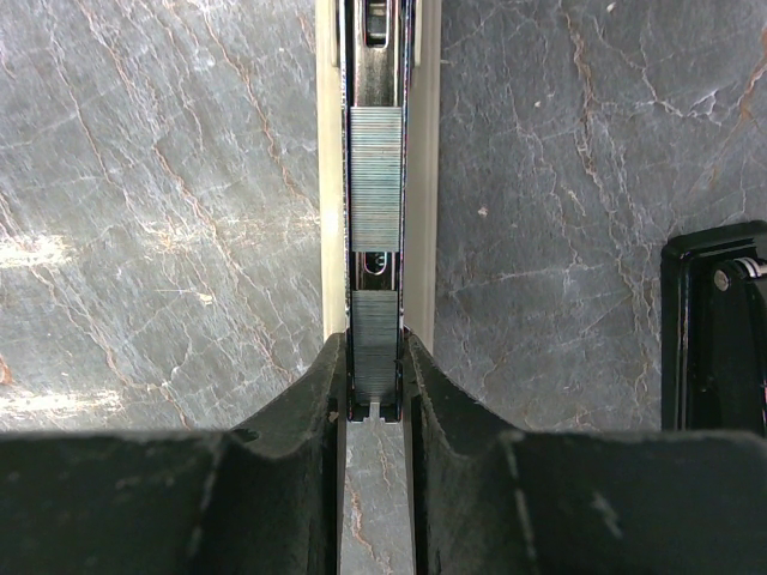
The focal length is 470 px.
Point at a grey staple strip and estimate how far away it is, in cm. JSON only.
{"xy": [374, 324], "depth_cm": 12.5}
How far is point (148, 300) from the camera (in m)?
0.16
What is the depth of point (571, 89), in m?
0.13
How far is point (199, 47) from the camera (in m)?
0.13
